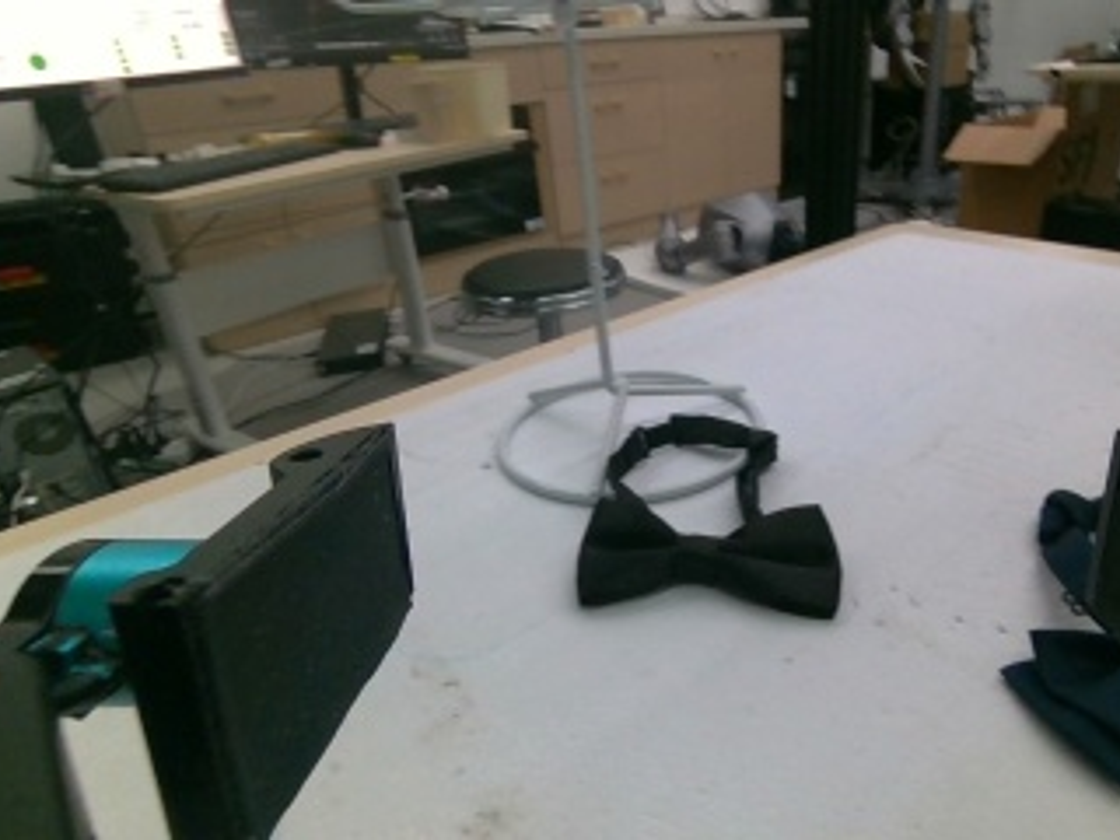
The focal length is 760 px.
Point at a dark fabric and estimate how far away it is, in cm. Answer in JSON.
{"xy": [771, 565], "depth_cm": 27.8}
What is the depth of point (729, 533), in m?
0.317
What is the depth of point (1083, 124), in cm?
216.1
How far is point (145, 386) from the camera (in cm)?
219.1
